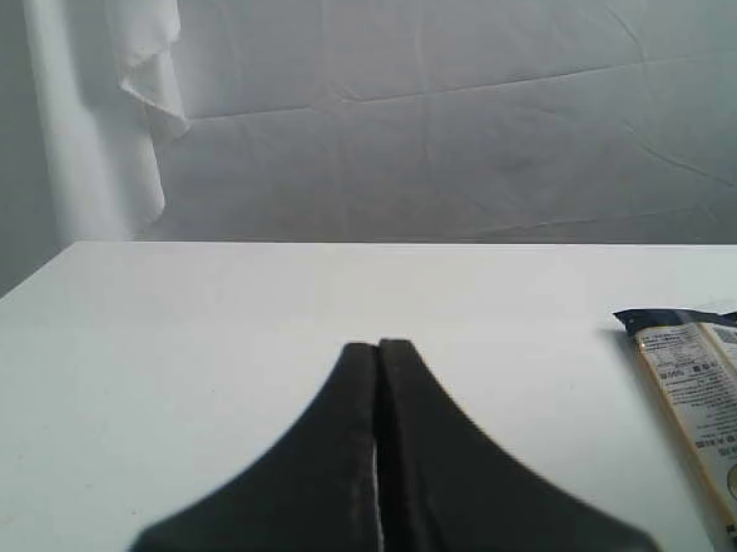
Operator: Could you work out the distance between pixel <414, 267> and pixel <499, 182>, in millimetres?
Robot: 373mm
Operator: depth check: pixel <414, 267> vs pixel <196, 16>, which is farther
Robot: pixel <196, 16>
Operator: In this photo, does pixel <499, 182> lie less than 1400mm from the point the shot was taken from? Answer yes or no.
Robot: yes
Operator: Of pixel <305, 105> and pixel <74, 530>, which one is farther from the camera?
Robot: pixel <305, 105>
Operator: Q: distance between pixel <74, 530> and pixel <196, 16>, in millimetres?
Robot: 662mm
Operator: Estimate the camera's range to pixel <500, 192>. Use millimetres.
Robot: 940mm
